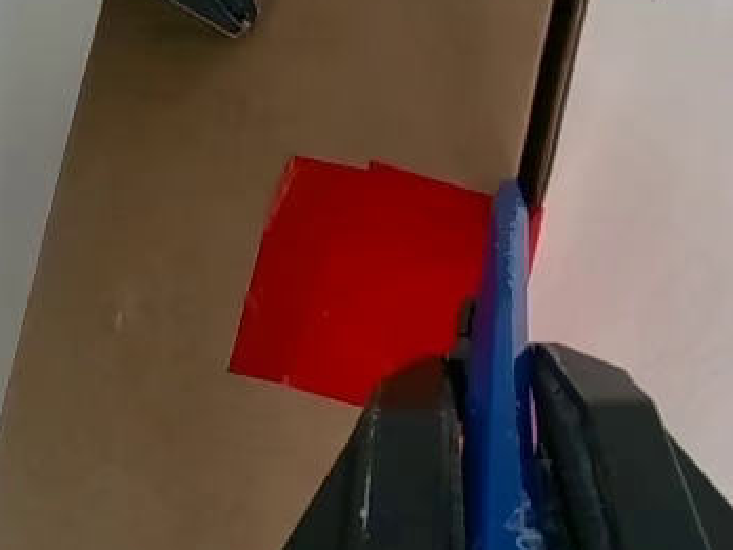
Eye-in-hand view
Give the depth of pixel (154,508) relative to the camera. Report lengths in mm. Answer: 141 mm.
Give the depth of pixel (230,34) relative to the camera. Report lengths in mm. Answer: 146 mm.
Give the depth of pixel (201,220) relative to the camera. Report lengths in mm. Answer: 146 mm.
